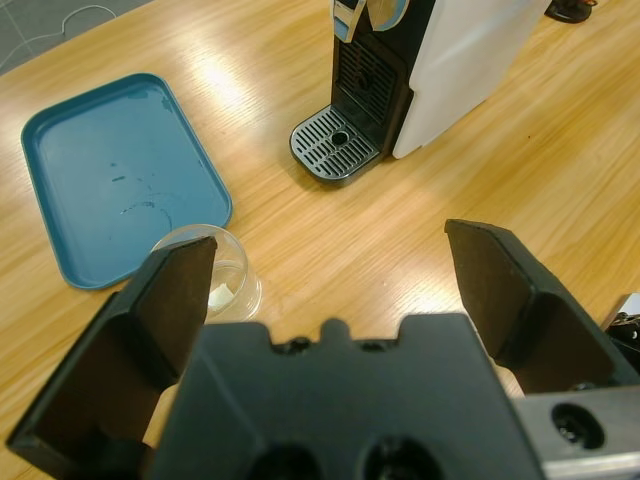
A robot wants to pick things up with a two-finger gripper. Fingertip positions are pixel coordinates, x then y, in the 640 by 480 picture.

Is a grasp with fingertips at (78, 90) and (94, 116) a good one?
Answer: Yes

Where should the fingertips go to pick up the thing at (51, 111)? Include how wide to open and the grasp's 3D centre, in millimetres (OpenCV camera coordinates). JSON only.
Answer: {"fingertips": [[18, 191], [58, 167]], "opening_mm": 47, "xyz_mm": [-310, -86, 312]}

